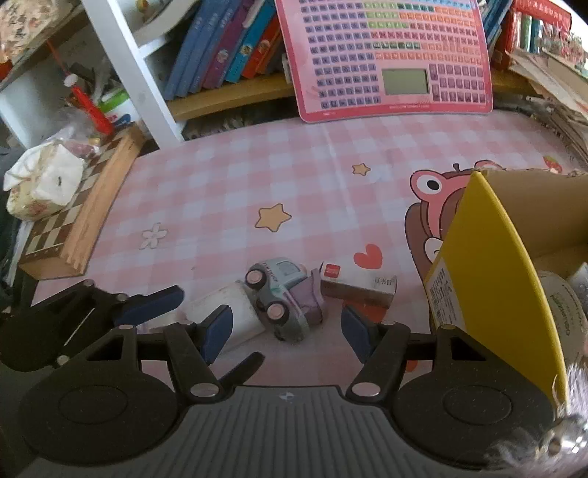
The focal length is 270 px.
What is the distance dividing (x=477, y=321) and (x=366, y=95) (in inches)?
12.67

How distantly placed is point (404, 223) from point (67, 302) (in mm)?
273

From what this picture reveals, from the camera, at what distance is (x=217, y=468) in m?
0.033

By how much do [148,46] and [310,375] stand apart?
465mm

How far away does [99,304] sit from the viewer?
0.451ft

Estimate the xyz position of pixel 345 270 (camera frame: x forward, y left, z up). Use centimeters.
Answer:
(18.9, -4.3, -1.8)

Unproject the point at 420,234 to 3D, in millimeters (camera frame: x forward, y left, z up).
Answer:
(226, -122, 9)

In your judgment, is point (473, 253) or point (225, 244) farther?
point (225, 244)

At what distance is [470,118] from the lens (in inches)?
12.20

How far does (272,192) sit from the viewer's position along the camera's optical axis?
29.0cm

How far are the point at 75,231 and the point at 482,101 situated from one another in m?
0.610

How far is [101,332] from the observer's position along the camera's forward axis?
124mm

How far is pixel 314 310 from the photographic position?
0.176 meters

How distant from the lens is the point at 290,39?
0.288 metres

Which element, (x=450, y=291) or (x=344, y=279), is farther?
(x=344, y=279)

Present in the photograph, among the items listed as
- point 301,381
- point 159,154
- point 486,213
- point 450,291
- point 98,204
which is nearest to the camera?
point 486,213

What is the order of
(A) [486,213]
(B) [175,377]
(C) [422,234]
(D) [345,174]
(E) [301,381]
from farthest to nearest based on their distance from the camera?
(D) [345,174]
(C) [422,234]
(E) [301,381]
(A) [486,213]
(B) [175,377]

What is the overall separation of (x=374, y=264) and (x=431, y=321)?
0.068 meters

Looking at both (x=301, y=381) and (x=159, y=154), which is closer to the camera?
(x=301, y=381)

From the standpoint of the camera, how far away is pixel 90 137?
36.8 centimetres

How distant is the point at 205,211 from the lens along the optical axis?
0.295 m

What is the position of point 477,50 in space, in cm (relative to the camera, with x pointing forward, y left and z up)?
(25.7, -29.6, 29.6)

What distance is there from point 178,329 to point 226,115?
42.2 cm
